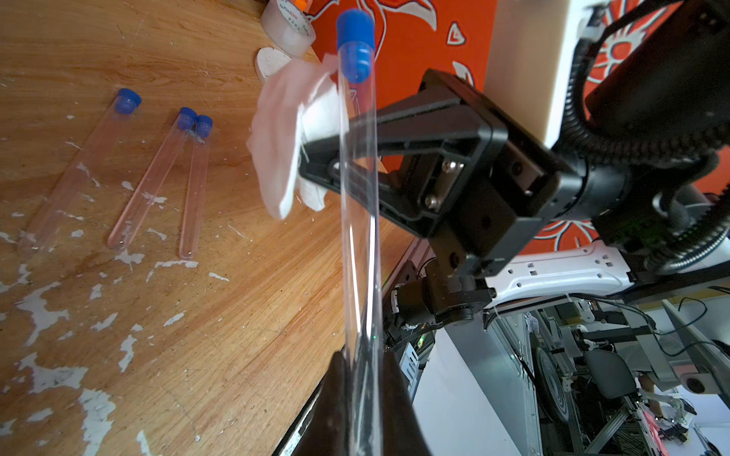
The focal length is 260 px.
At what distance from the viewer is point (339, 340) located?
12.58 inches

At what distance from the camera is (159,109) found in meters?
0.271

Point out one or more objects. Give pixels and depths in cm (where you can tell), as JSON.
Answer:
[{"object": "crumpled white tissue", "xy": [276, 134]}, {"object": "held tube", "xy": [357, 205]}, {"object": "table", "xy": [237, 315], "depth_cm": 24.6}]

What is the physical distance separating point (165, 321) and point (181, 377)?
43mm

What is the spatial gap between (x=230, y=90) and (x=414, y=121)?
34.7 cm

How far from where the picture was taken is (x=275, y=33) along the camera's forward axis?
474 millimetres

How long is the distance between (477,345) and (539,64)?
61.2 cm

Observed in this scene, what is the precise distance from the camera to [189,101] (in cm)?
30.2

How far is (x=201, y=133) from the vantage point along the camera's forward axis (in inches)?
11.47

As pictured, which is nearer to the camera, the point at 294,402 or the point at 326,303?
the point at 294,402

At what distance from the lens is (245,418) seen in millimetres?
218

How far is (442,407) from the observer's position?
0.412 m

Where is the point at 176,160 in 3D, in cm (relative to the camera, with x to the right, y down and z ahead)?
(-19.8, -5.8, 26.3)

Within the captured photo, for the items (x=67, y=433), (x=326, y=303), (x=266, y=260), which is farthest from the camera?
(x=326, y=303)

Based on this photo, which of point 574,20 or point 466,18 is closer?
point 574,20

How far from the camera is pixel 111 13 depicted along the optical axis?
276 millimetres

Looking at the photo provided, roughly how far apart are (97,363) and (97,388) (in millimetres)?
15

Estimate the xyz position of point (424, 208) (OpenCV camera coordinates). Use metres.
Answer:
(0.030, -0.006, 0.138)
